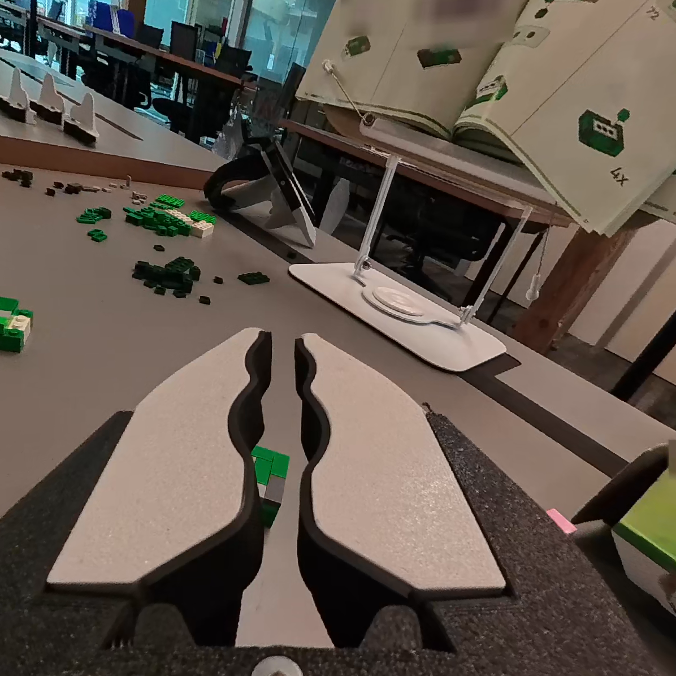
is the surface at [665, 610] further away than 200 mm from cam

Yes

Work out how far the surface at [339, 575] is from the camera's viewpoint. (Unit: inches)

It's 2.6 in away.

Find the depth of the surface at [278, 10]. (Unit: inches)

Looks like 205.0 in.

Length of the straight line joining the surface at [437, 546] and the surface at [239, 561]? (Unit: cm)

Roughly 3.0 cm.

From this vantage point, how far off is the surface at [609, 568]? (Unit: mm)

It's about 265 mm away.

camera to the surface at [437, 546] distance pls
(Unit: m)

Depth: 0.069 m.

